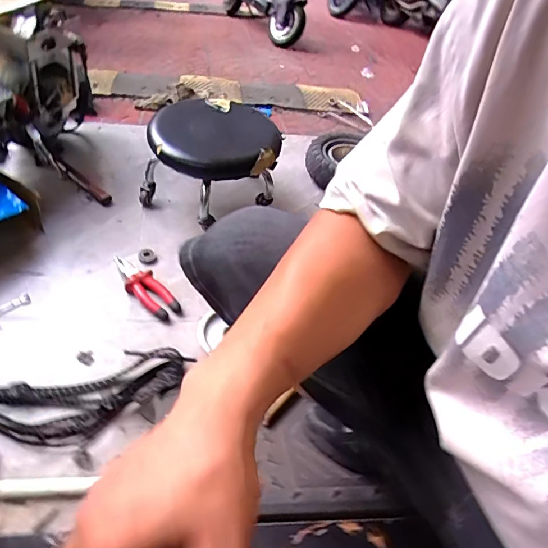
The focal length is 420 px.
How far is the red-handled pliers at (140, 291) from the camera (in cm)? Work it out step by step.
Edge pixels: (114, 257), (169, 322)
Real size across the view ~ 18.1 cm
Size in the image = sqrt((169 - 114)**2 + (322 - 257)**2) = 85 px
Distance = focal length * real size / size in the image = 420 * 18.1 / 85 = 89.4 cm
